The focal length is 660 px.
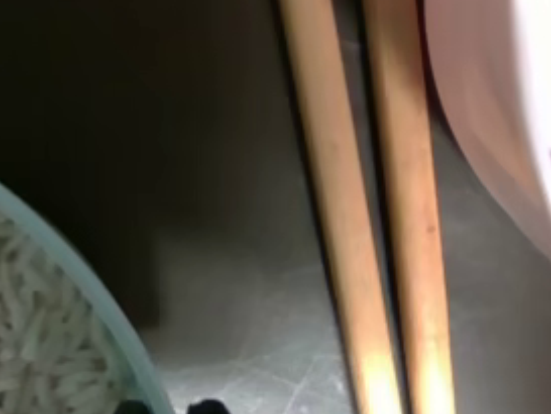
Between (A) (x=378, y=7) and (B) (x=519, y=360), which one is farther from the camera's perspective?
(B) (x=519, y=360)

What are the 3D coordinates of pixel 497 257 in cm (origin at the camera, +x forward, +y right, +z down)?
(12.4, 3.8, 0.9)

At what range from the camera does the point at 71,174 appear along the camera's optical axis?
0.339 feet

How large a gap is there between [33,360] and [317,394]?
0.169 ft

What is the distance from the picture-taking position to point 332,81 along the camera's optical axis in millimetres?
106

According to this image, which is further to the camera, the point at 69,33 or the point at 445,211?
the point at 445,211

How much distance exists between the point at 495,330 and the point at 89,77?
85 millimetres

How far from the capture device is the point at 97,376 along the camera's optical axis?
0.105m

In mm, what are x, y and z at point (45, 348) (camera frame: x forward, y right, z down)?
(103, -38, 23)

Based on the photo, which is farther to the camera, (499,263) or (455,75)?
(499,263)

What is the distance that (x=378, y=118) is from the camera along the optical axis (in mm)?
110

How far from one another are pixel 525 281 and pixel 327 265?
3.7 cm

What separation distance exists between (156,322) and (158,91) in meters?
0.040

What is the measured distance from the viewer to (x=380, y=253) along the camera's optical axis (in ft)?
0.387

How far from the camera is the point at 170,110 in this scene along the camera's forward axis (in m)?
0.105

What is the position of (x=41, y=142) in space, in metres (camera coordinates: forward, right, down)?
(0.101, -0.038, -0.010)

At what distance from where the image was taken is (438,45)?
102mm

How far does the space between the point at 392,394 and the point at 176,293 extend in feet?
0.139

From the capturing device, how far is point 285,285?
116mm

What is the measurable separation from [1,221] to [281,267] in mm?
48

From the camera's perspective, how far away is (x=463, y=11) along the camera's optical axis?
0.087 metres
